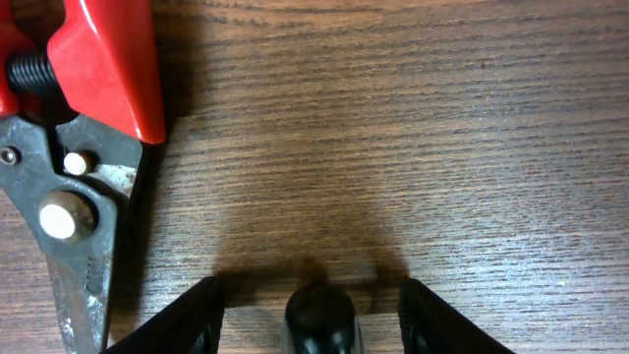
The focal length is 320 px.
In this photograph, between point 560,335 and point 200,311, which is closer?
point 200,311

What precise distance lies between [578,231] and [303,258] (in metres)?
0.080

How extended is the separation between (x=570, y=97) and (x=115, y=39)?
108 mm

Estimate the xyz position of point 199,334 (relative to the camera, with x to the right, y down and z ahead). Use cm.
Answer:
(-2.7, 3.8, 7.6)

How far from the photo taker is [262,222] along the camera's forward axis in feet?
0.293

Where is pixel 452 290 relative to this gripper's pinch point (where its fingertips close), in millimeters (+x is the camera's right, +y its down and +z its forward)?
(43, 0, 1)

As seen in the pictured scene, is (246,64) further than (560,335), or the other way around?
(560,335)

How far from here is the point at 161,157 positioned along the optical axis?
84 mm

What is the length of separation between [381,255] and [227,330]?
0.174ft

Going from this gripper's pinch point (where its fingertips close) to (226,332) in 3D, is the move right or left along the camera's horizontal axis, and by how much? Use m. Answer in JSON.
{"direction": "left", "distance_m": 0.026}

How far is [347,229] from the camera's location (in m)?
0.090

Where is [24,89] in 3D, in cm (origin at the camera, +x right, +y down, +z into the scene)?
(-6.3, -1.9, 6.9)

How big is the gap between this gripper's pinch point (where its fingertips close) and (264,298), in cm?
1.4

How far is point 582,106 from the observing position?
8.2 cm

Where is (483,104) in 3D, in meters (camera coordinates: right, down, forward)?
(0.044, -0.018, 0.082)

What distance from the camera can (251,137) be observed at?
0.273 ft

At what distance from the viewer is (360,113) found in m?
0.082

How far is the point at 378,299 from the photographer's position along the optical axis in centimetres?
9.6

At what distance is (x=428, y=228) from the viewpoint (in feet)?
0.296

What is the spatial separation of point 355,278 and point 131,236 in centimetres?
6.6

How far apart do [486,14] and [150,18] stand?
7.9 cm

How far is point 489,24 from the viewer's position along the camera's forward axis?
0.077 meters

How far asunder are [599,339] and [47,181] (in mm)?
163
